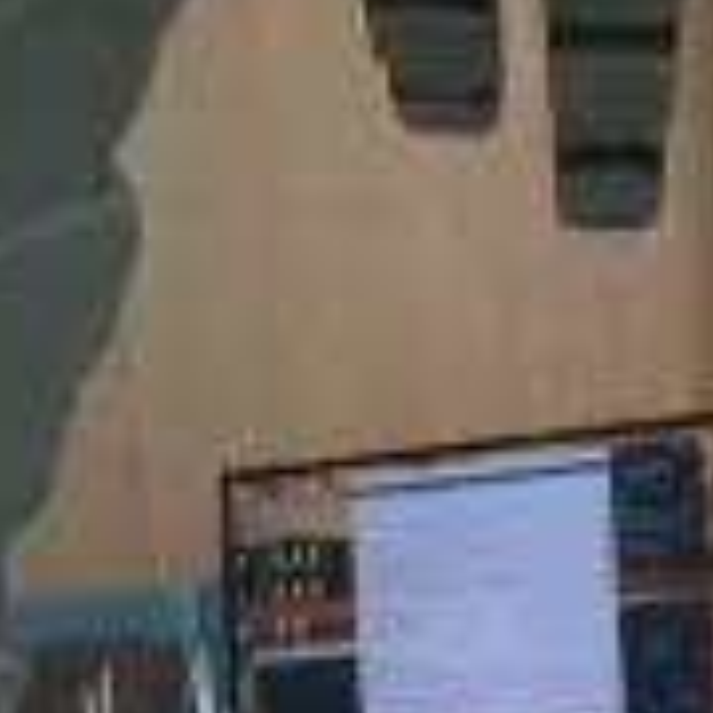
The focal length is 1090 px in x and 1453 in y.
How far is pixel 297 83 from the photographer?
291.2 cm

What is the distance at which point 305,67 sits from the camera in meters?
2.908

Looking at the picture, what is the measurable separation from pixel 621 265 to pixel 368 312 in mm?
658

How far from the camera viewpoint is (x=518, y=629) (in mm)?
1068

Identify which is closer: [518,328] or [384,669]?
[384,669]

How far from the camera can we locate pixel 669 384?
2.731 m

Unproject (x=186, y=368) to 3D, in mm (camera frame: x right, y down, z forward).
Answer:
(-430, 32, 2949)

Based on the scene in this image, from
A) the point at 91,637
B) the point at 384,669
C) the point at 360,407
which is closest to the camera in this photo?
the point at 384,669

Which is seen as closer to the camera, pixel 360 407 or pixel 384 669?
pixel 384 669

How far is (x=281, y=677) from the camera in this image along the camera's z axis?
44.85 inches

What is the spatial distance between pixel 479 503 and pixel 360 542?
0.128 meters

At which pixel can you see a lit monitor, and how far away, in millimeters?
[487,637], 1077 millimeters

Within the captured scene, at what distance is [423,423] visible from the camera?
284.4 centimetres

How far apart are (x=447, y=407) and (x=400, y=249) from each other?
1.075 ft

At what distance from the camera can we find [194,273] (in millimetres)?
2951

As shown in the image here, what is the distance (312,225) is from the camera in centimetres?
290.0

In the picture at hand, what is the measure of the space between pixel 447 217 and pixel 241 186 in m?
0.532

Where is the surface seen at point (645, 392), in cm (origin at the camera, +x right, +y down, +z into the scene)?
(74.2, 6.5, 274.1)
